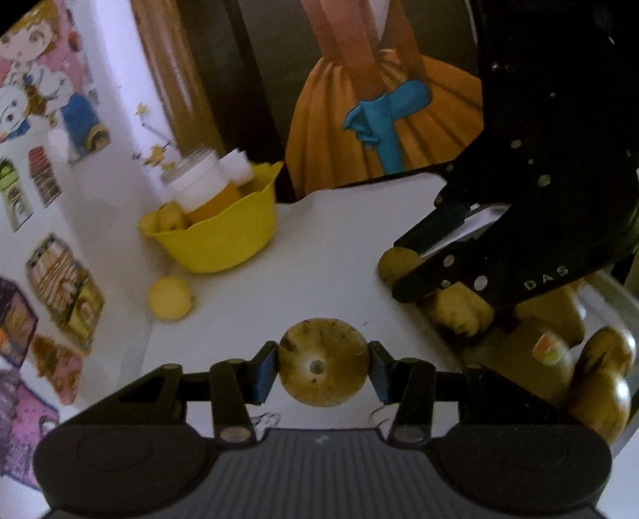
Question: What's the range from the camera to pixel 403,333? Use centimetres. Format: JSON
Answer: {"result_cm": 25.4}

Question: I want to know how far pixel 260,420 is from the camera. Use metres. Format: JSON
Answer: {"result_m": 0.218}

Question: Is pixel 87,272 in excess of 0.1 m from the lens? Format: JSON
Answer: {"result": true}

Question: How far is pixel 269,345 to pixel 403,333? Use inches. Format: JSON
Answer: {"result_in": 5.9}

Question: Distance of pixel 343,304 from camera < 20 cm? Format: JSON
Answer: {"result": false}

